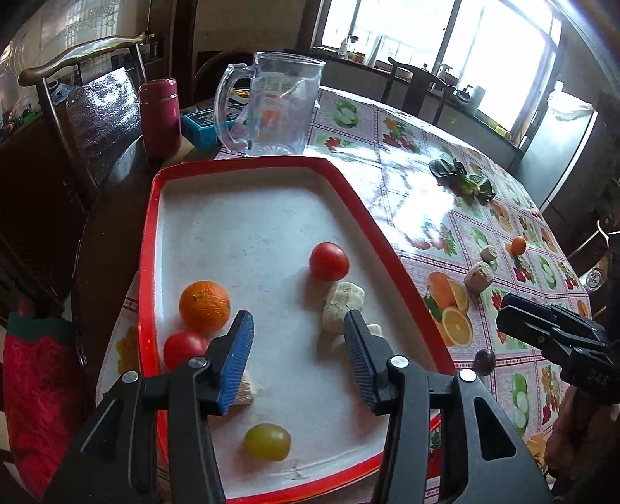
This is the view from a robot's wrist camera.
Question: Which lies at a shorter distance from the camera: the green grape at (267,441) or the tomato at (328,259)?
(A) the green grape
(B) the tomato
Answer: A

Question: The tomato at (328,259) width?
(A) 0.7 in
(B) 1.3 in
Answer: B

